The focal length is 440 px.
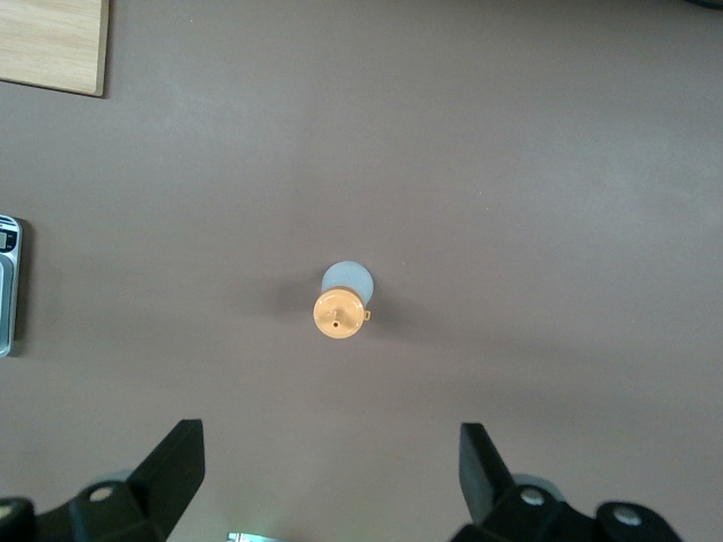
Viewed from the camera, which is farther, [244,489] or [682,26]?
[244,489]

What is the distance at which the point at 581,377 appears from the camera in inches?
24.60

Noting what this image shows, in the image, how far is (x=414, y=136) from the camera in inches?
22.70

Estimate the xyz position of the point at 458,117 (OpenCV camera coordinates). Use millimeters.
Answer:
(122, -204, 572)

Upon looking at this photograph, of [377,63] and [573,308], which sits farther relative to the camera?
[573,308]

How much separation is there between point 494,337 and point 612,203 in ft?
0.789

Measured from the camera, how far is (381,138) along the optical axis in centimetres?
57.8

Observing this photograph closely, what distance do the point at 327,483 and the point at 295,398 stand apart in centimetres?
14.6

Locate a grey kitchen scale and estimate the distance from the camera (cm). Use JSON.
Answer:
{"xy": [6, 282], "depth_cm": 59.1}

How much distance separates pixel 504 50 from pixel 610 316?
389mm

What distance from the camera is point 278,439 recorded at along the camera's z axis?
651 mm

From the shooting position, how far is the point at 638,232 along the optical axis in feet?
1.936

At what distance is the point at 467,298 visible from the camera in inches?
24.02

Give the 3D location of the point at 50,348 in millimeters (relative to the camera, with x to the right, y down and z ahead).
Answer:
(-461, 110, 635)

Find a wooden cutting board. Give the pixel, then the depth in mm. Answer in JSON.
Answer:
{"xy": [51, 40], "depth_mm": 551}

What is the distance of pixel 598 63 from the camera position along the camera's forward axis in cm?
55.7

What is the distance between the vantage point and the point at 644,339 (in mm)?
614

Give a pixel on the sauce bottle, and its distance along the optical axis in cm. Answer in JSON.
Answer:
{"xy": [341, 303], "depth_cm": 45.2}

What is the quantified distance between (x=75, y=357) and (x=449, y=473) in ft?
1.904
